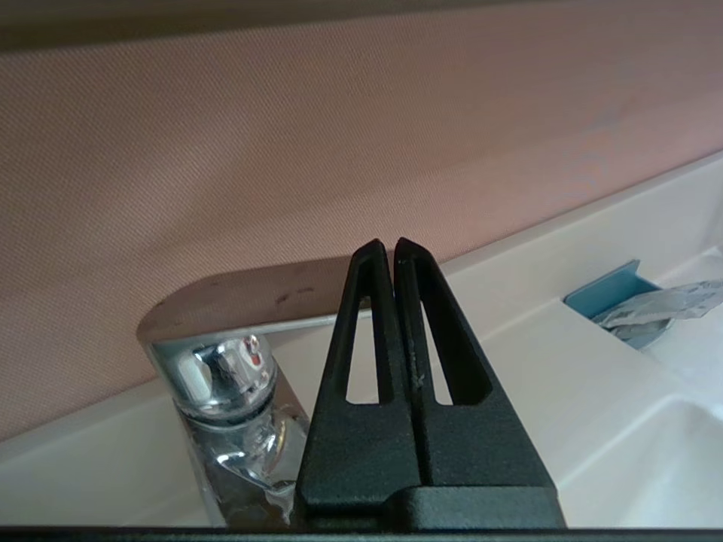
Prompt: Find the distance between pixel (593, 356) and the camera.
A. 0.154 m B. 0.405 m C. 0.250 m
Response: B

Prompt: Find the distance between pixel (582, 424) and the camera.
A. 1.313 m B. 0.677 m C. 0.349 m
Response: C

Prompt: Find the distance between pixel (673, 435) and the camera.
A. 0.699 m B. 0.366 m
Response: B

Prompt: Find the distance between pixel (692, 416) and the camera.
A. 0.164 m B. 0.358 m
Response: B

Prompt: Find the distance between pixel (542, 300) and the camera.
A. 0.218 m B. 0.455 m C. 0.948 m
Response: B

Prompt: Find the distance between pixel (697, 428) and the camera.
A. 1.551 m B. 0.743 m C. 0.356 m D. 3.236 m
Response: C

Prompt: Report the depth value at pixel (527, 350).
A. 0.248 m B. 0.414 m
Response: B

